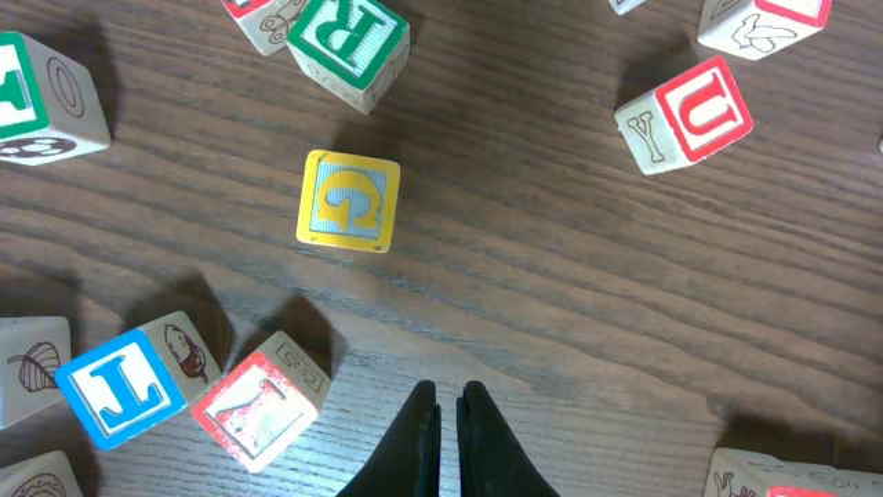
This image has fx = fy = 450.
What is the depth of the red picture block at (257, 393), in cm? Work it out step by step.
True span ~ 3.0 cm
Opposite edges: (234, 369), (298, 436)
Span in pixels = sqrt((298 - 234)**2 + (436 - 369)**2) = 93 px
Depth = focal length * true span / span in pixels = 450 * 3.0 / 93 = 14.5 cm
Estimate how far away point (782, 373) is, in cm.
19.8
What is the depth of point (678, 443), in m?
0.194
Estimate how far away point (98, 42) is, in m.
0.162
